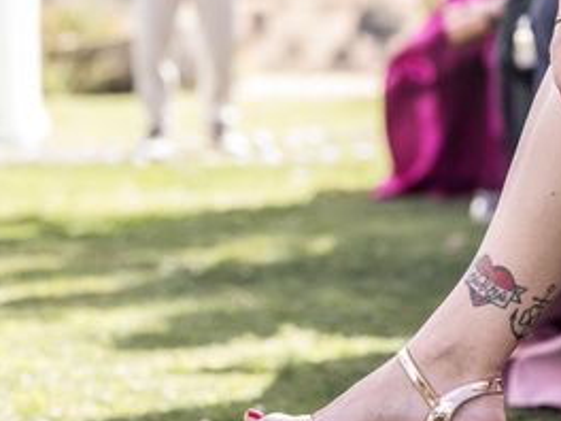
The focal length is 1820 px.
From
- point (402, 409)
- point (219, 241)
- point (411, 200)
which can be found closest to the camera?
point (402, 409)

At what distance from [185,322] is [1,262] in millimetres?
1334

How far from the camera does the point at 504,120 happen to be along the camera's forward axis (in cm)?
527

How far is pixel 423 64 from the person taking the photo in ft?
26.1

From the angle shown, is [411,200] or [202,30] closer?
[411,200]

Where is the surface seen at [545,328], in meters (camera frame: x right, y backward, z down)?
(0.58, -4.01, 0.26)

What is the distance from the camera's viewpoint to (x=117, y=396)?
385cm

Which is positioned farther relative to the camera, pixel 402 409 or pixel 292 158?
pixel 292 158

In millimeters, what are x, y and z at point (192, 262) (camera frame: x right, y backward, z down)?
(-286, -5910, 169)

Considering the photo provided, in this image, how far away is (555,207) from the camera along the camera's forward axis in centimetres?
213

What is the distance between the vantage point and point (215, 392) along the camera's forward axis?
153 inches

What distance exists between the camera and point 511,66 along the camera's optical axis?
5.16 m

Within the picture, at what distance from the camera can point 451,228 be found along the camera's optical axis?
6718 millimetres

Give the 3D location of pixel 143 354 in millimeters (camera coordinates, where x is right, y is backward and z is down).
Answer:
(-327, -4335, 343)

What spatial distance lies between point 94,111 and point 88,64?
2390 mm

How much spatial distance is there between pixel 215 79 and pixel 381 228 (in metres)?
3.46

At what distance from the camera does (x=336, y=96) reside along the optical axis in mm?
15854

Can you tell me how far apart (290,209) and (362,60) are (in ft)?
39.2

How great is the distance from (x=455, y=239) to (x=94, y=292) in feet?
5.04

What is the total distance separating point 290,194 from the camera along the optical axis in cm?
803

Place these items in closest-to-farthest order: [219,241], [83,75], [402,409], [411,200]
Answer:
[402,409] < [219,241] < [411,200] < [83,75]

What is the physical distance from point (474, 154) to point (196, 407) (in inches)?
173

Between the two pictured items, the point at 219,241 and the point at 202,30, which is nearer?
the point at 219,241
